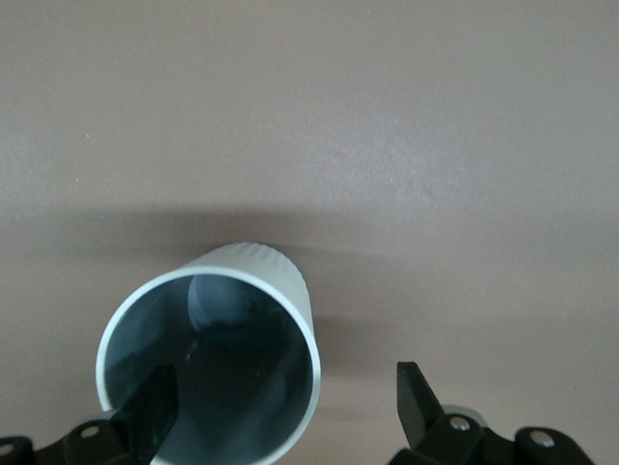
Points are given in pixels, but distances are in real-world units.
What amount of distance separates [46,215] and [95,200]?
3.1cm

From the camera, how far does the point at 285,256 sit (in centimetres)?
22.8

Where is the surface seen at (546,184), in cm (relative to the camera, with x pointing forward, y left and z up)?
(22.5, -14.3, 3.0)

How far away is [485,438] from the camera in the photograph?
0.328 ft

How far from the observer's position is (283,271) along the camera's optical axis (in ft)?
0.611

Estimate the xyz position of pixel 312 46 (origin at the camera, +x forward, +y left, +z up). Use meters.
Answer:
(0.215, -0.001, 0.108)

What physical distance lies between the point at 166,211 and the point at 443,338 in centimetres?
18.8

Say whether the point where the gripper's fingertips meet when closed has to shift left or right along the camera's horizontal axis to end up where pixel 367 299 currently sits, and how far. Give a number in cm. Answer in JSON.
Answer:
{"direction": "right", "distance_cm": 4.5}

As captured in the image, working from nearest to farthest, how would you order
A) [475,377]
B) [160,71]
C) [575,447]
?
[575,447] < [160,71] < [475,377]

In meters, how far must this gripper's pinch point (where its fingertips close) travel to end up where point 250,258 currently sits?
0.054

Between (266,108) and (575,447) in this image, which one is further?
(266,108)

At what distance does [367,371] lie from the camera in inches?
9.30

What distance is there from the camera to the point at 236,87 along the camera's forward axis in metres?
0.217

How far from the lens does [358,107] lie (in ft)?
0.719

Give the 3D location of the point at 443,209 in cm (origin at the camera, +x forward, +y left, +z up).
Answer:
(22.6, -7.9, 1.5)

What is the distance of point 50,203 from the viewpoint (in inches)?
8.77

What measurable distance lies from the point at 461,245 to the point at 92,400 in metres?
0.253

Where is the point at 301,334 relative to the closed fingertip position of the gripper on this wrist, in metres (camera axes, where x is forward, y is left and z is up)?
(0.063, -0.004, -0.001)

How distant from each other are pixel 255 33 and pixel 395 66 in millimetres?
83

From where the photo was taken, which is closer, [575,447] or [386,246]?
[575,447]

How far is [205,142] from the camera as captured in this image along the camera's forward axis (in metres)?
0.220

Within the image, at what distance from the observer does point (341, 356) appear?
0.771 feet

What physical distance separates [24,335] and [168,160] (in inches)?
5.63

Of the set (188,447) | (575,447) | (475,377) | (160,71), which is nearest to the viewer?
(575,447)

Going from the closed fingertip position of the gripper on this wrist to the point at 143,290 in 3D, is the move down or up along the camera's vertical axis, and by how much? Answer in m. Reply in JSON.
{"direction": "up", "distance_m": 0.039}

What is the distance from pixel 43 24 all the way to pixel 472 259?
287 mm

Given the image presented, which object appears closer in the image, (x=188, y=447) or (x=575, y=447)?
(x=575, y=447)
